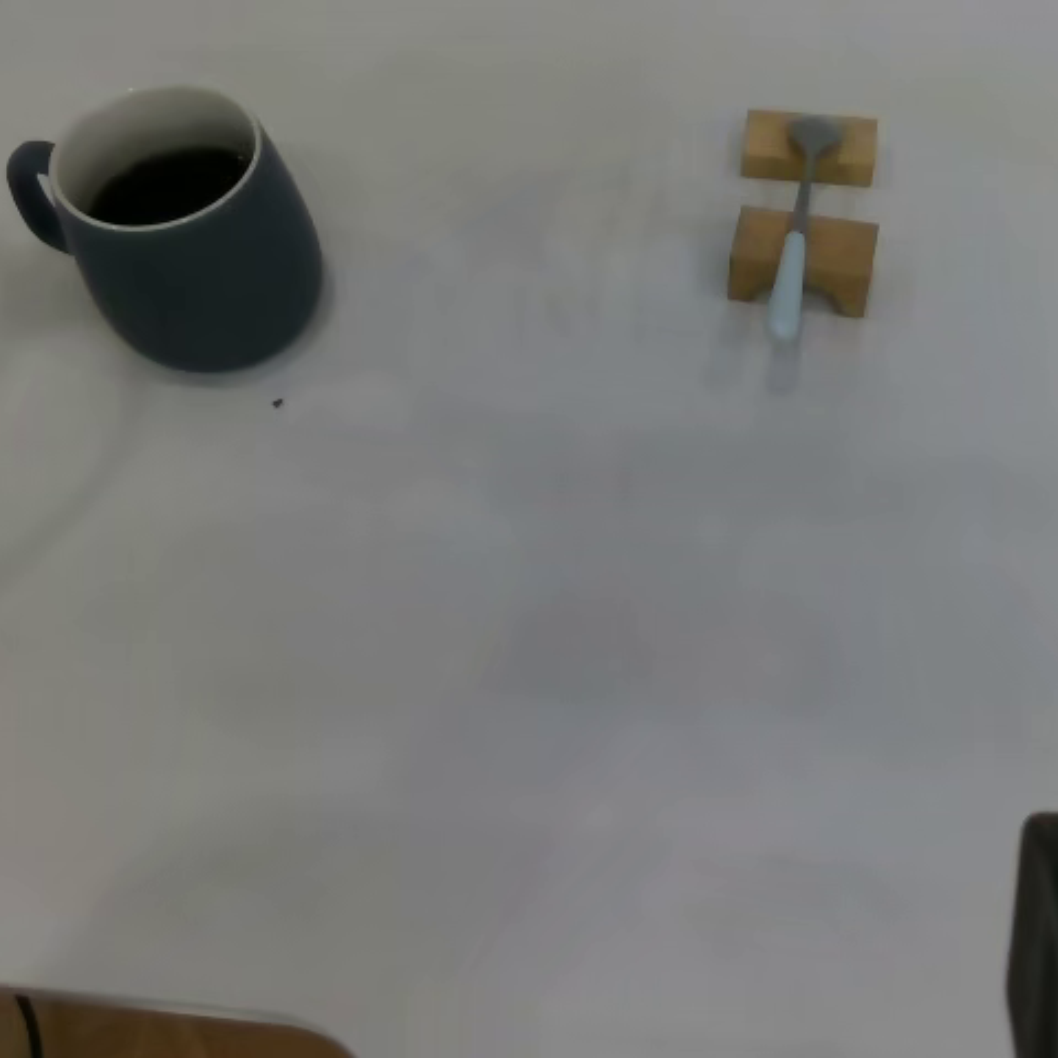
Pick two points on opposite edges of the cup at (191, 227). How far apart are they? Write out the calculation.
Real span ≈ 8.8 cm
Edge pixels: (84, 281), (289, 178)
Span in the image = √((289 - 84)² + (281 - 178)²) = 229 px
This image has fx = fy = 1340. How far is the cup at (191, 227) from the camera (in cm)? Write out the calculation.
Depth = focal length × real span / span in the image = 1340 × 8.8 / 229 = 51.5 cm
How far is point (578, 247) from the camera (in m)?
0.602
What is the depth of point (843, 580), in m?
0.520
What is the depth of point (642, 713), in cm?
49.3
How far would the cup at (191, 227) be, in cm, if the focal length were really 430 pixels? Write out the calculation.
Depth = focal length × real span / span in the image = 430 × 8.8 / 229 = 16.5 cm
